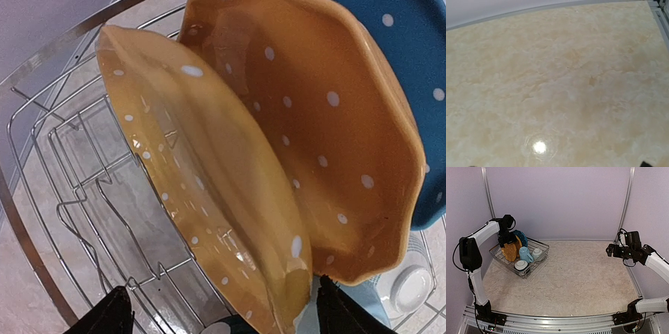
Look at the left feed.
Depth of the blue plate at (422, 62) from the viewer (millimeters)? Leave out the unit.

93

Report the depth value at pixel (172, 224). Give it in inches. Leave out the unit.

9.9

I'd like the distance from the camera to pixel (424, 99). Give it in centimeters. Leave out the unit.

10.3

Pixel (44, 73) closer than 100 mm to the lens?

no

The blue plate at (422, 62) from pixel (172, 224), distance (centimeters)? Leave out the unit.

23.8

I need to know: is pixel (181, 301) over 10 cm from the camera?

yes

